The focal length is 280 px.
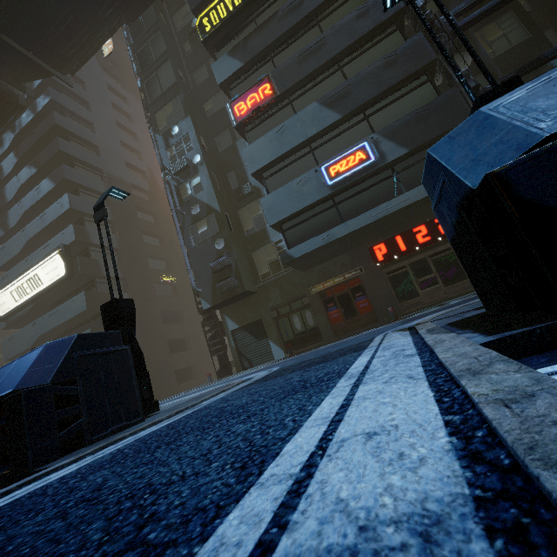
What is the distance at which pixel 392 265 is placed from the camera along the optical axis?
546 inches

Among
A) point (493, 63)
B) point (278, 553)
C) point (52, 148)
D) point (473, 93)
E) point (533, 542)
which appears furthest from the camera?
point (52, 148)

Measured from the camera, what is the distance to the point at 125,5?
19531 mm

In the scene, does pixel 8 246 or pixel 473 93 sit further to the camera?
pixel 8 246

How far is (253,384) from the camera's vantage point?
549 centimetres

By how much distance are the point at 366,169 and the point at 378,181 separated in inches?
27.6

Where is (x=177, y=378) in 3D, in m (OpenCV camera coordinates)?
(-9.68, 9.59, 26.81)

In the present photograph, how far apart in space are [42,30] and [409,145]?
85.2 ft

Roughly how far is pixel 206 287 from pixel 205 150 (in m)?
9.03

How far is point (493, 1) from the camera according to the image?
37.5 feet

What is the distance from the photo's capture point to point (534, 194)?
6.66 ft

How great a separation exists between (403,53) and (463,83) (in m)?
9.50

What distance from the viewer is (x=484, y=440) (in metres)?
0.85

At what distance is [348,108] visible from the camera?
40.4 feet

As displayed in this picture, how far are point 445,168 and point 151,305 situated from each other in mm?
27874

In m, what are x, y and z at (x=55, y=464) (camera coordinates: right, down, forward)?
(-3.12, 2.60, 3.89)

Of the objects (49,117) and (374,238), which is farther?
(49,117)

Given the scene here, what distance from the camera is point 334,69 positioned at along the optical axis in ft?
43.1

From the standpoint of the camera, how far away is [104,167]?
2850 cm

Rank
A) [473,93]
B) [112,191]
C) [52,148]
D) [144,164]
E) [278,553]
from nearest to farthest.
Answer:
[278,553] → [473,93] → [112,191] → [52,148] → [144,164]

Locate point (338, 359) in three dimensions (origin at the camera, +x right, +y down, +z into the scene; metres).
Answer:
(0.95, 1.30, 4.46)

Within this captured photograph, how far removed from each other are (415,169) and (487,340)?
11.2 metres

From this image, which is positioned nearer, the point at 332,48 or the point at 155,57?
the point at 332,48
